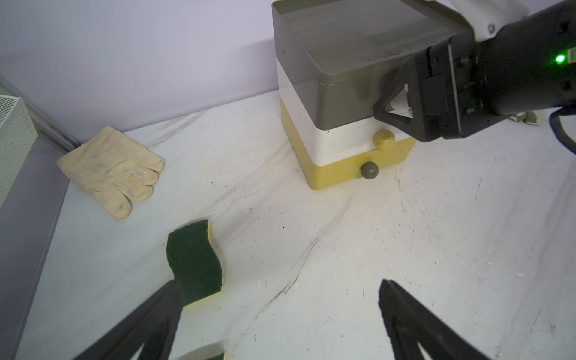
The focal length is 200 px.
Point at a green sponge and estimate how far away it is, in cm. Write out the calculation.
Position in the image: (193, 259)
Edges: (183, 226), (204, 297)
Size in the image = sqrt((204 - 183)^2 + (297 - 226)^2) = 74 px
True size ≈ 11.1 cm
Depth = focal length * true size / size in the image = 200 * 11.1 / 74 = 30.0 cm
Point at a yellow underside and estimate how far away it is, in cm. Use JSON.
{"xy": [327, 175], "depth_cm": 34.0}
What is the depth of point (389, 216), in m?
0.344
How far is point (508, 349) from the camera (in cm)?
24.6
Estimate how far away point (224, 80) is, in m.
0.518
